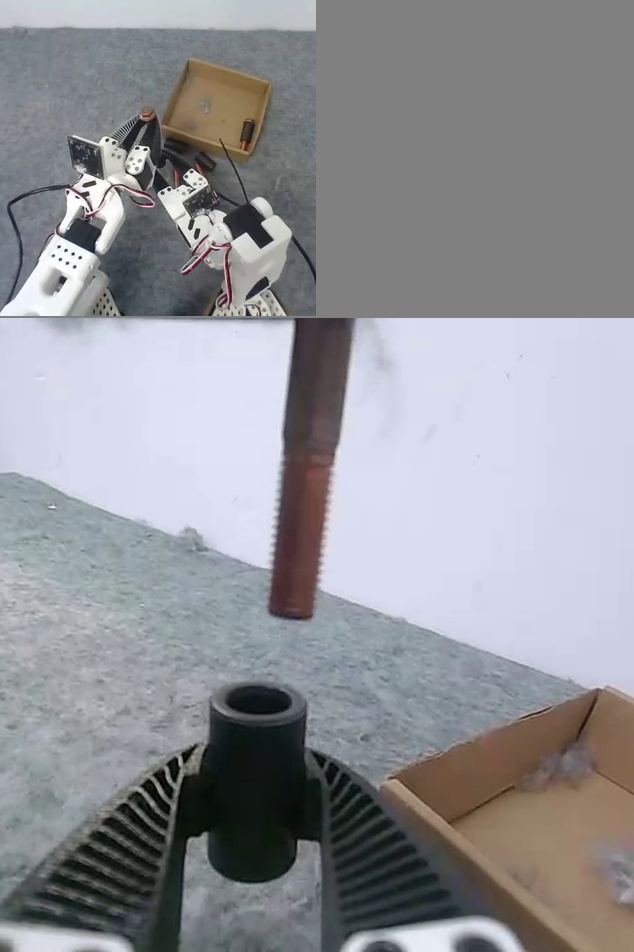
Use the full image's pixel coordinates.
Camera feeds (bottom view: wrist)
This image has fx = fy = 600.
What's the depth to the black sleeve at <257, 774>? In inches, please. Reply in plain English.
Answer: The camera sees the black sleeve at <257, 774> at a depth of 4.4 in.
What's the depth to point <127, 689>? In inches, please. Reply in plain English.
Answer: The camera sees point <127, 689> at a depth of 10.8 in.
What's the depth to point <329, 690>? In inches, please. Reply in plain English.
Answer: The camera sees point <329, 690> at a depth of 11.9 in.
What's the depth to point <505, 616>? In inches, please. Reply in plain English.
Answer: The camera sees point <505, 616> at a depth of 14.7 in.
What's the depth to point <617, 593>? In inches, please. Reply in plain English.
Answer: The camera sees point <617, 593> at a depth of 13.5 in.
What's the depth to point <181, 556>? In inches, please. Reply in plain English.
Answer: The camera sees point <181, 556> at a depth of 17.1 in.
